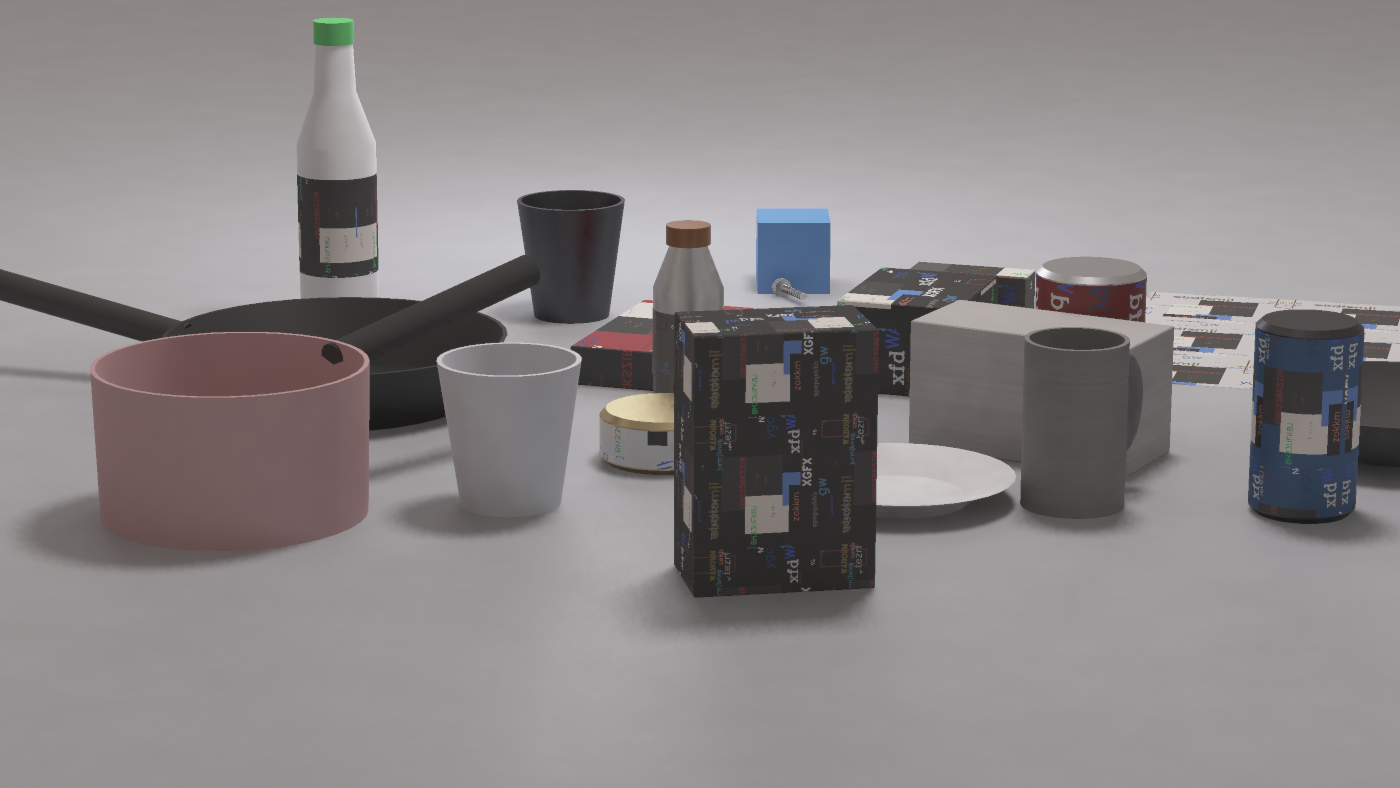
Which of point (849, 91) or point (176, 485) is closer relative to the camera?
point (176, 485)

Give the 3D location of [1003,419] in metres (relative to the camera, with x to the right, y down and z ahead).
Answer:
(0.198, 0.017, 2.261)

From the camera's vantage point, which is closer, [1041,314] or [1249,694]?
[1249,694]

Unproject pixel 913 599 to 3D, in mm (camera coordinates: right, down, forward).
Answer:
(122, 117, 1976)

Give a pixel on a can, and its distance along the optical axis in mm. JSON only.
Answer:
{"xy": [1305, 416], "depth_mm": 2105}

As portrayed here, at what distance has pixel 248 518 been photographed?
2062 mm

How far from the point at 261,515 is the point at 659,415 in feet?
0.98

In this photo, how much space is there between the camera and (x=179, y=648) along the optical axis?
1.89 m

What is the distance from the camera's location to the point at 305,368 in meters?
2.20

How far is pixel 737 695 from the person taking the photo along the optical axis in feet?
5.95

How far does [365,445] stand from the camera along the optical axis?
2.12 m

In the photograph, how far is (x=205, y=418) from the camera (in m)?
2.04

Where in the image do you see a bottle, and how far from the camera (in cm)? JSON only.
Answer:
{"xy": [336, 176], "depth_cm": 259.6}

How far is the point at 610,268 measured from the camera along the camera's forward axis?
264.8 cm

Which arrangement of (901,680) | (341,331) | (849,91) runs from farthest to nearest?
1. (849,91)
2. (341,331)
3. (901,680)

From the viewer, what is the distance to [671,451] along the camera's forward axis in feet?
7.29

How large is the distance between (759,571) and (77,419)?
603 millimetres

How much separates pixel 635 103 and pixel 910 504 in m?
1.54

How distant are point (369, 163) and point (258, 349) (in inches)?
17.07
